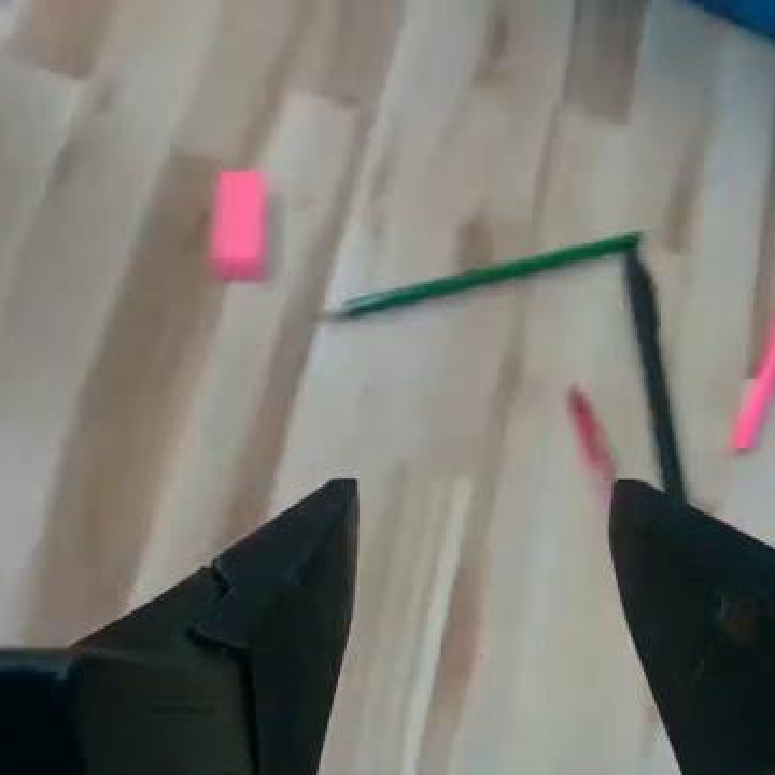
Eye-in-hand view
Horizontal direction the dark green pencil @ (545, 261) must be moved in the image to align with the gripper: left.
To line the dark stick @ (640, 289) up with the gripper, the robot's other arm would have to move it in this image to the left.
